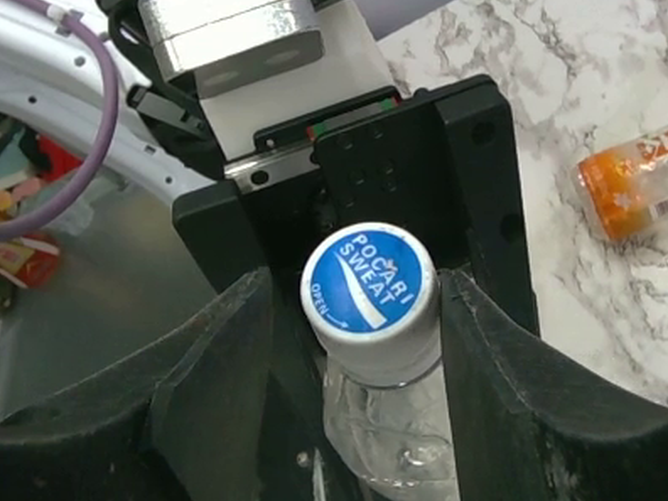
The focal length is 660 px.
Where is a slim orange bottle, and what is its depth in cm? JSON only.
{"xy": [27, 260], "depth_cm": 82.5}
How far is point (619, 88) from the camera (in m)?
0.58
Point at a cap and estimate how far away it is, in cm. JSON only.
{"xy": [368, 285], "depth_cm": 14.1}
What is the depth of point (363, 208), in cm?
21.8
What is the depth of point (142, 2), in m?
0.16
